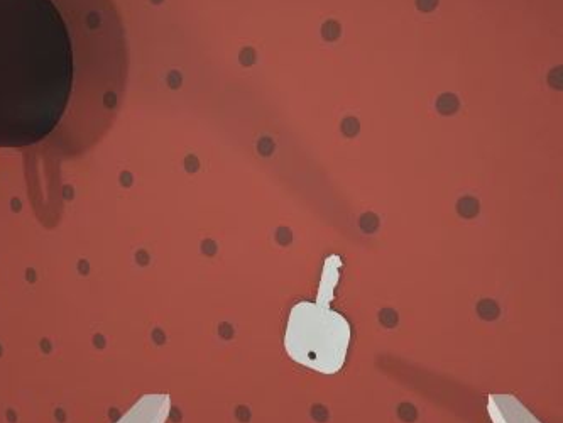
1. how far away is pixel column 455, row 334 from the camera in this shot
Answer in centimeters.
approx. 19.4 cm
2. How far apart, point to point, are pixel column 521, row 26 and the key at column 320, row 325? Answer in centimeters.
approx. 14.1 cm
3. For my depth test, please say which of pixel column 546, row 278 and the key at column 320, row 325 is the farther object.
the key at column 320, row 325
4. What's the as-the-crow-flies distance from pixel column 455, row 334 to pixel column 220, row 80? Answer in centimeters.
approx. 14.5 cm
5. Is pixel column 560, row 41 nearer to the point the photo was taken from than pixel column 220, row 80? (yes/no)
yes
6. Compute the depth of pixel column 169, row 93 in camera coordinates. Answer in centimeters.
approx. 23.8 cm
